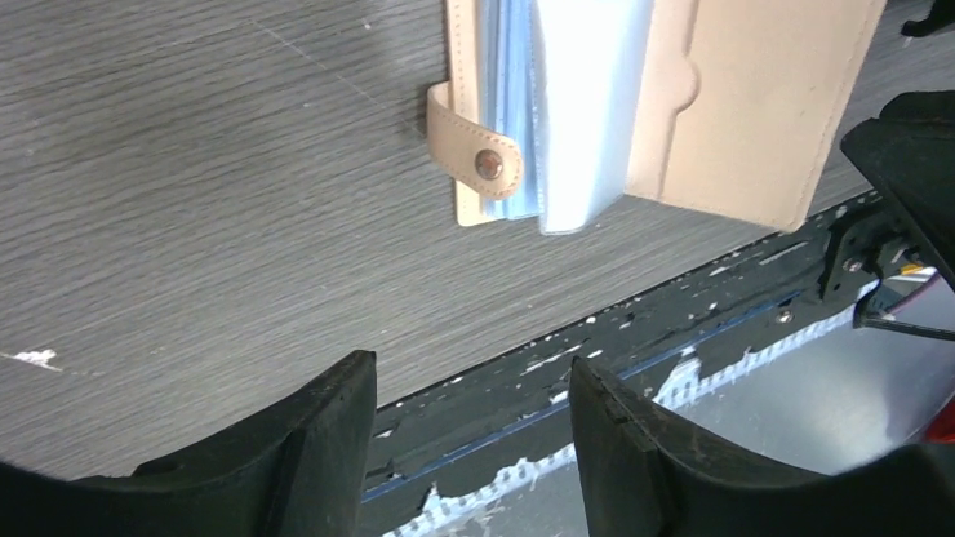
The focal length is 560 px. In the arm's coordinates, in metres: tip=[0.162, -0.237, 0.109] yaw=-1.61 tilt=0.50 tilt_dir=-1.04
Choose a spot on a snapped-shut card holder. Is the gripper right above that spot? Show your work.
Snapped-shut card holder: at (747, 49)
Spot straight below the gripper: (371, 212)
Gap right in the image ≈ 0.136 m
Gap up in the image ≈ 0.057 m
Image right, in the arm's axes = (cos(yaw), sin(yaw)) = (cos(-1.61), sin(-1.61)) = (-0.039, -0.999)
Image up, in the arm's axes = (-sin(yaw), cos(yaw)) = (0.999, -0.039)
Move = gap right * image right + gap up * image up = 0.136 * (-0.039, -0.999) + 0.057 * (0.999, -0.039) = (0.052, -0.138) m
New position = tip + move = (0.162, -0.237) + (0.052, -0.138) = (0.214, -0.375) m
Length of the move = sqrt(0.052^2 + (-0.138)^2) = 0.147 m
Lined up (within 0.02 m)? 0.147 >= 0.02, so no
